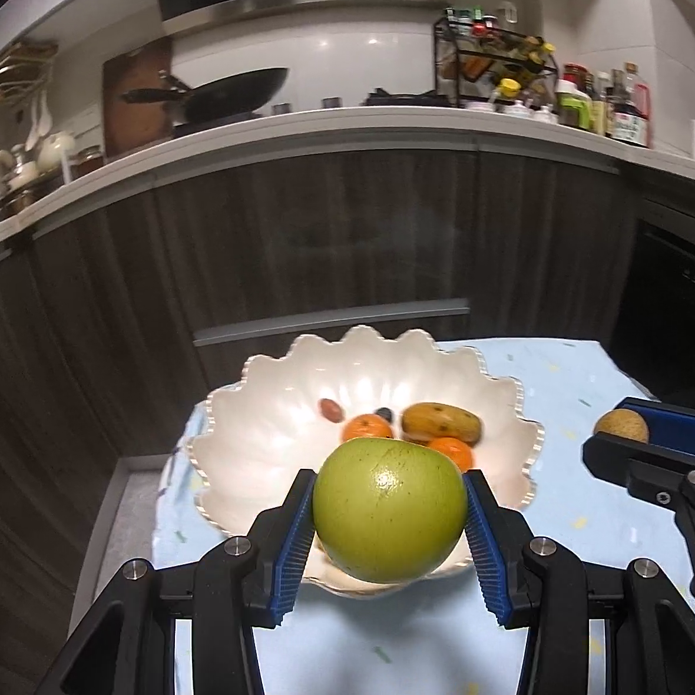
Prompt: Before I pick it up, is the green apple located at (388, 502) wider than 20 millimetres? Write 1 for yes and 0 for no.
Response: 1

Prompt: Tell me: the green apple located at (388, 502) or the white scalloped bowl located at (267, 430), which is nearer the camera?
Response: Looks like the green apple.

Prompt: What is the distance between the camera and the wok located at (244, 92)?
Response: The camera is 55.8 centimetres from the wok located at (244, 92).

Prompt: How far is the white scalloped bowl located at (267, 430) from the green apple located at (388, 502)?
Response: Roughly 27.5 centimetres.

